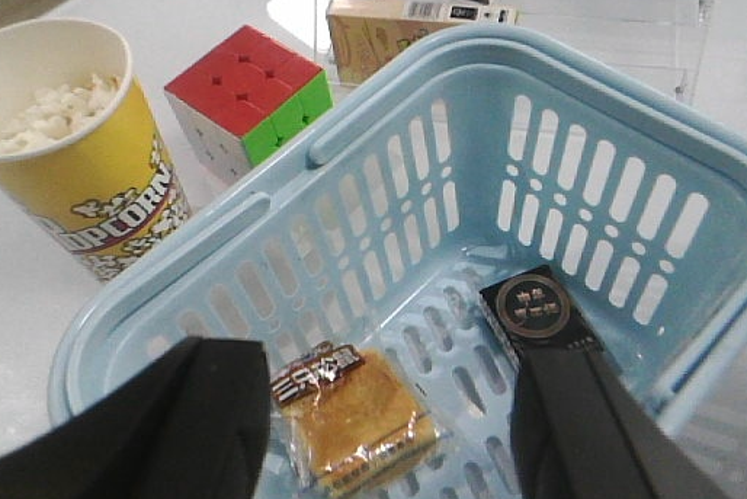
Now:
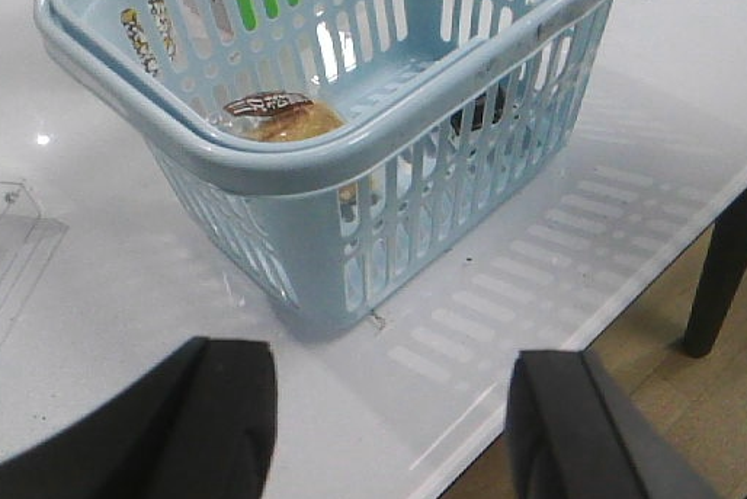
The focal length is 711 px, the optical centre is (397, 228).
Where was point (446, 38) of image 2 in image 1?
[504, 228]
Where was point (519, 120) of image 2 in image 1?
hidden
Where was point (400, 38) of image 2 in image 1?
[451, 229]
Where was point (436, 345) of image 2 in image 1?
out of view
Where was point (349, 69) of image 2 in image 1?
[397, 279]
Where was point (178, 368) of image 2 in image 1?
on the gripper
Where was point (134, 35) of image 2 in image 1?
hidden
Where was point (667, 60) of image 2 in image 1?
out of view
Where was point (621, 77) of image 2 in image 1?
hidden
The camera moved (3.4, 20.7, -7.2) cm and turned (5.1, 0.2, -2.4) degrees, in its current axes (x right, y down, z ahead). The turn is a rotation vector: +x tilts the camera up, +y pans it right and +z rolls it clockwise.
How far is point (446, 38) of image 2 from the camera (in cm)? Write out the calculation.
Match in image 1: (504, 228)
Lens distortion: small
Without the rotation = (504, 228) rotated by (-5.1, -0.2, 2.4) degrees = (500, 296)
Parallax in y = 296 - 38 = 258 px
Pixels from centre = 296 - 228 = 68 px
Depth = (focal length × move down - pixels from centre × move ahead) / parallax = (711 × 20.7 - 68 × (-7.2)) / 258 = (14717.7 - (-489.6)) / 258 = 15207.3 / 258 = 58.9 cm
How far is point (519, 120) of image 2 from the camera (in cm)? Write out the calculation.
Match in image 1: hidden, so can't triangulate
Depth ≈ 42.9 cm
